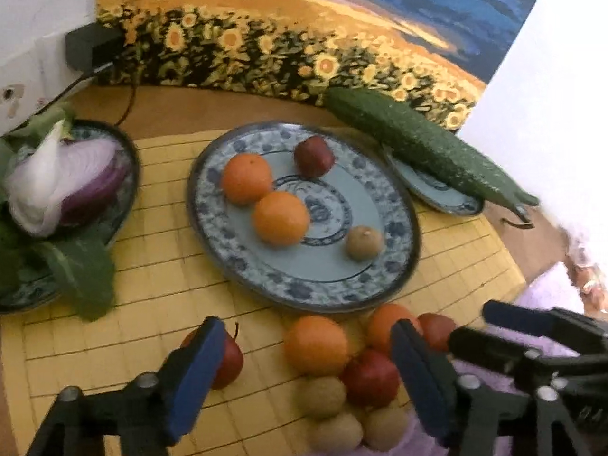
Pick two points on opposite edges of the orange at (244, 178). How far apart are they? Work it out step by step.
True size ≈ 3.4 cm
Edge pixels: (224, 194), (267, 162)
Apparent size = √((267 - 224)² + (194 - 162)²) = 54 px
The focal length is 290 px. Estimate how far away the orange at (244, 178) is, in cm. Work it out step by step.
Depth = focal length × true size / apparent size = 290 × 3.4 / 54 = 18.3 cm
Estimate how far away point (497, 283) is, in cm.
24.4
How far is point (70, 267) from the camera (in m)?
0.11
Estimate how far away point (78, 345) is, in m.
0.12
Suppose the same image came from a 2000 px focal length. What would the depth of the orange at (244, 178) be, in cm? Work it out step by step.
Depth = focal length × true size / apparent size = 2000 × 3.4 / 54 = 125.9 cm
